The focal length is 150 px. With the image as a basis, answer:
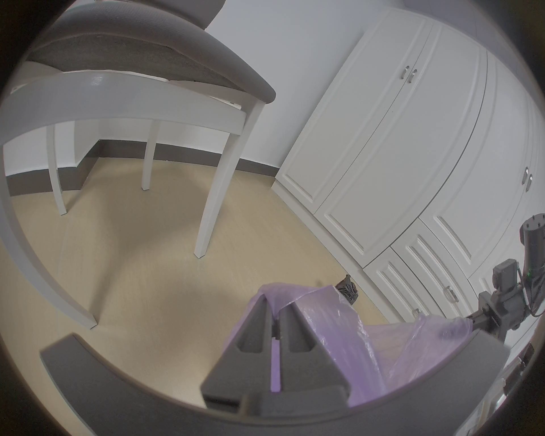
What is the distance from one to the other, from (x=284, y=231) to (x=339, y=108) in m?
0.75

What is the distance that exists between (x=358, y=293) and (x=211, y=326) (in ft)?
2.27

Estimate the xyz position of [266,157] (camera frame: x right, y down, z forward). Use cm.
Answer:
(-3.8, -48.8, 111.5)

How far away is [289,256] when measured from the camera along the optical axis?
1.998 ft

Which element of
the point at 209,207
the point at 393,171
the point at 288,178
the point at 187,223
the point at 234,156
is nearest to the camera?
the point at 234,156

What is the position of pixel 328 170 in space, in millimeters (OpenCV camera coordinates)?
(312, -267, 751)

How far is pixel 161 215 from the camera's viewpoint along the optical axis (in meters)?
0.43

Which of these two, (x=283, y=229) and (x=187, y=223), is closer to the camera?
(x=187, y=223)

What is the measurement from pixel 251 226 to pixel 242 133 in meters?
0.45

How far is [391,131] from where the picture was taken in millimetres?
500

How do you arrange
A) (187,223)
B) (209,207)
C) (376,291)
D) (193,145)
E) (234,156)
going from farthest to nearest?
(193,145) → (376,291) → (187,223) → (209,207) → (234,156)

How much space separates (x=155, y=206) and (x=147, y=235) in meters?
0.14

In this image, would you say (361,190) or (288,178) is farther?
(288,178)

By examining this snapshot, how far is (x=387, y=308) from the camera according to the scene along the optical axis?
560mm

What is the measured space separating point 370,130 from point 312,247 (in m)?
0.67

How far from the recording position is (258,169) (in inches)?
45.64

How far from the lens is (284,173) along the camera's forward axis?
970 mm

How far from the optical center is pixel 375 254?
60.6 centimetres

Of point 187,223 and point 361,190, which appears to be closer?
point 187,223

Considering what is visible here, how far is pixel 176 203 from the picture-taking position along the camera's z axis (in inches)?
20.07

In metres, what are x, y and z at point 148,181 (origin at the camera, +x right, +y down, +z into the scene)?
(-0.475, -0.144, 0.457)

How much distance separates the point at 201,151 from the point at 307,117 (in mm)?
851

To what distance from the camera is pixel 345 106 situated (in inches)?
24.72
